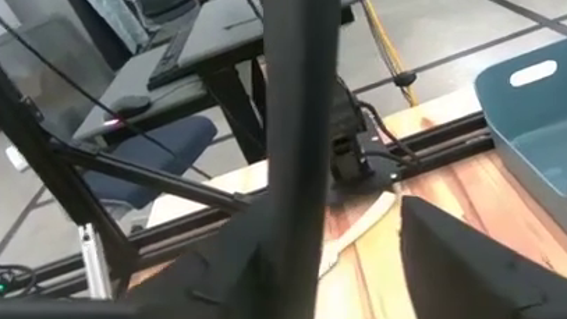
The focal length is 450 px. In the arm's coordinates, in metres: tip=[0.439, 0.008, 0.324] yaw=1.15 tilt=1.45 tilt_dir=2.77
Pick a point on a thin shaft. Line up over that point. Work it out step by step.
Thin shaft: at (296, 163)
Spot straight below the gripper: below the picture
Gap right in the picture ≈ 0.000 m
Gap up in the picture ≈ -0.026 m, after correcting for the viewing angle (in raw pixels, the point is above the landing spot)
Picture right, in the arm's axes = (cos(yaw), sin(yaw)) = (cos(1.15), sin(1.15)) = (0.408, 0.913)
Picture up, in the arm's axes = (-sin(yaw), cos(yaw)) = (-0.913, 0.408)
Move = gap right · picture right + gap up · picture up = 0.000 · (0.408, 0.913) + (-0.026) · (-0.913, 0.408) = (0.024, -0.011) m
New position = tip + move = (0.439, 0.008) + (0.024, -0.011) = (0.463, -0.003) m
Distance to move = √(0.024² + (-0.011)²) = 0.026 m
Lined up already (within 0.02 m)? 0.026 ≥ 0.02, so no
